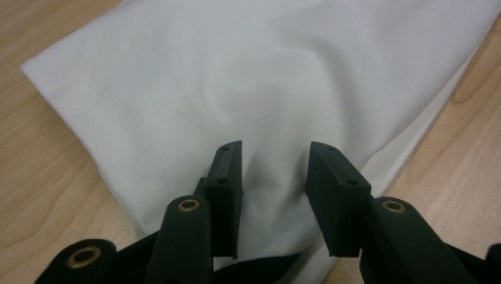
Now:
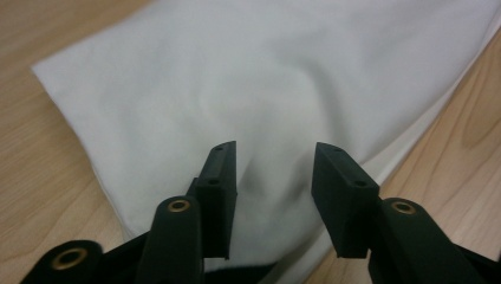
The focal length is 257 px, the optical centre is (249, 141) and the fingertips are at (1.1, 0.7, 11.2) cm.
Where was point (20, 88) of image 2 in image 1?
[3, 78]
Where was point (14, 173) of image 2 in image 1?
[7, 163]
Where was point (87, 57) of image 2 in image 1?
[79, 51]
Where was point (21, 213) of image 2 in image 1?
[19, 201]
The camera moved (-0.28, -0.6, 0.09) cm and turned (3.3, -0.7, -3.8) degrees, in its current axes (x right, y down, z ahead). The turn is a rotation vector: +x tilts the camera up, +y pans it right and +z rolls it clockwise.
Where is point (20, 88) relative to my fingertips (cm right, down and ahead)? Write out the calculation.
Same point in image 1: (3, 78)
Lens distortion: small
Without the rotation = (3, 78) rotated by (-3.3, 0.7, 3.8) degrees = (16, 79)
Disparity in y = 79 − 88 = -9 px, too small to triangulate
Estimated depth ≈ 16.9 cm
Right of the camera ≈ -15.2 cm
Down from the camera ≈ -3.6 cm
From the fingertips = (right, down, depth) − fingertips = (-15.2, -3.6, 16.9) − (1.1, 0.7, 11.2) = (-16.3, -4.3, 5.7) cm
Would the fingertips close on that exact spot? no
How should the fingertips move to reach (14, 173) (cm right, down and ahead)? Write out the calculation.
Same point in image 1: (7, 163)
Lens distortion: small
Without the rotation = (7, 163) rotated by (-3.3, 0.7, 3.8) degrees = (10, 162)
Disparity in y = 162 − 173 = -11 px
Pixels from centre = 162 − 141 = 21 px
Depth = (focal length × move down − pixels from centre × move ahead) ÷ disparity = (257 × (-0.6) − 21 × 0.09) ÷ (-11) = (-154.2 − 1.89) ÷ (-11) = -156.09 ÷ (-11) = 14.2 cm
Right of the camera = (x − centre x) × depth ÷ focal length = (14 − 249) × 14.2 ÷ 257 = -13.0 cm
Down from the camera = (y − centre y) × depth ÷ focal length = (173 − 141) × 14.2 ÷ 257 = 1.8 cm
From the fingertips = (right, down, depth) − fingertips = (-13.0, 1.8, 14.2) − (1.1, 0.7, 11.2) = (-14.1, 1.1, 3.0) cm
Would the fingertips close on that exact spot? no
